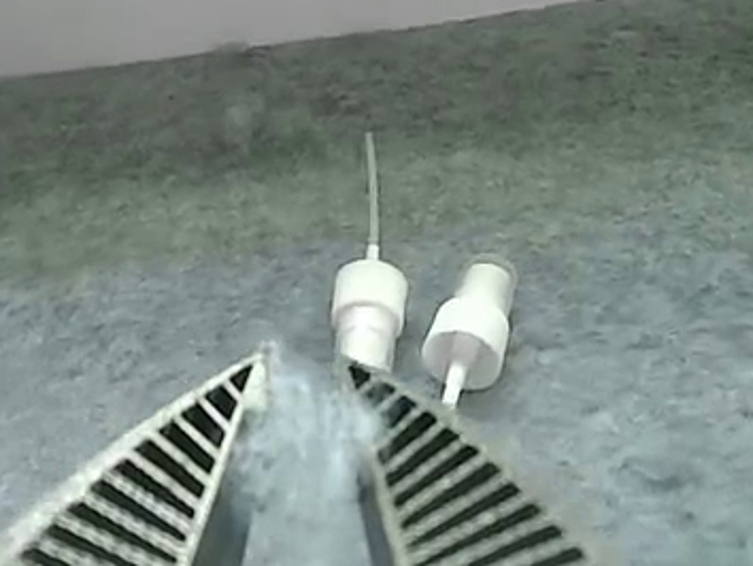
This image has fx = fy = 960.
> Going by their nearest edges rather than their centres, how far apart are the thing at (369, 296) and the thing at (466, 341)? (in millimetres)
9 millimeters
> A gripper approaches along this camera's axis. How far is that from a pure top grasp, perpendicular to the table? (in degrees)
48 deg
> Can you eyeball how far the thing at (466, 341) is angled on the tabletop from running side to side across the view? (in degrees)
63 deg
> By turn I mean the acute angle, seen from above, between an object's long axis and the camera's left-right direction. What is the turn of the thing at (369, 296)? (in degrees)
87 deg
